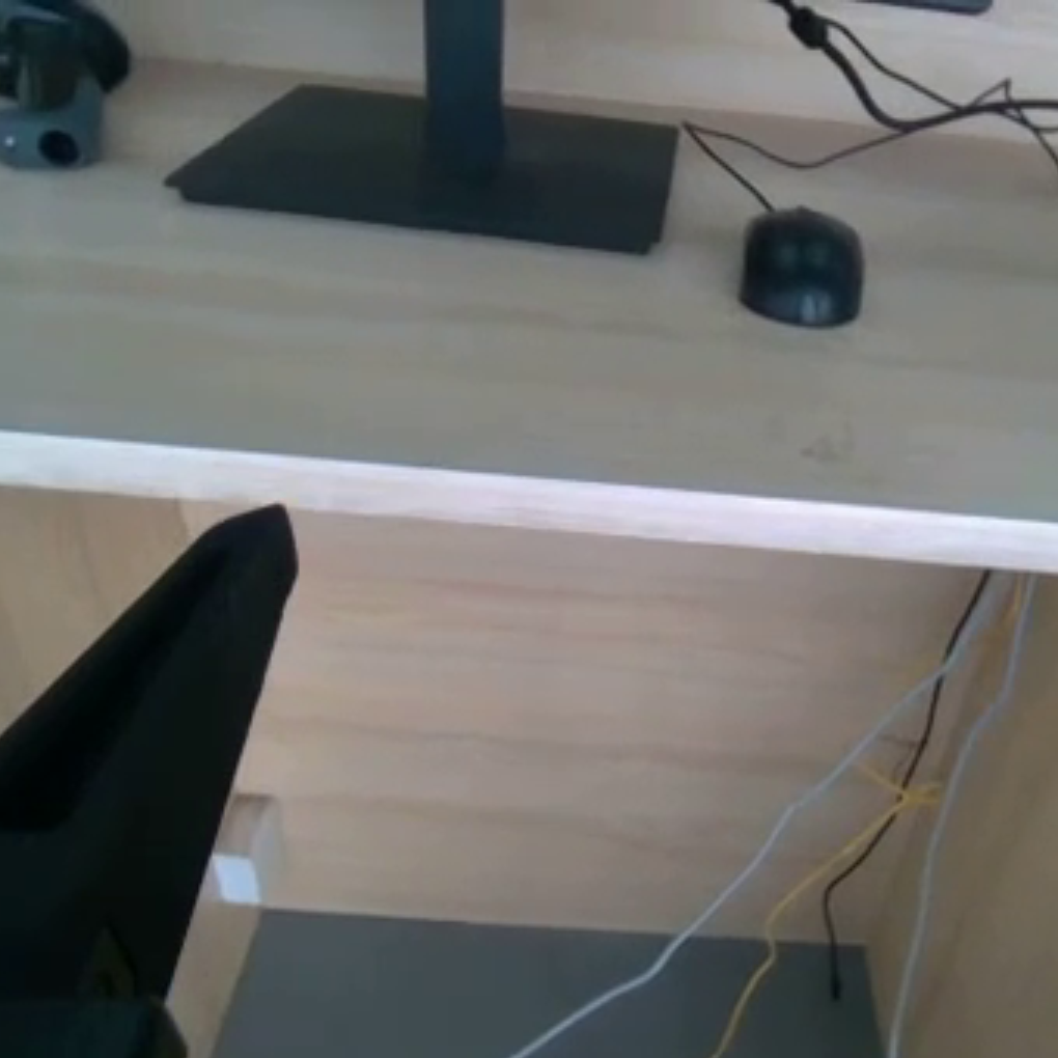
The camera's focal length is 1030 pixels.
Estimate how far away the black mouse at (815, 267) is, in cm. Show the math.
Physical size ≈ 4.9 cm
Opposite edges: (745, 267), (863, 267)
Apparent size = 863 − 745 = 118 px
Depth = focal length × physical size / apparent size = 1030 × 4.9 / 118 = 42.8 cm
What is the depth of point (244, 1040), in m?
1.072
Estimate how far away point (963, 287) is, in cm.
46.2
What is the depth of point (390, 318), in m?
0.392
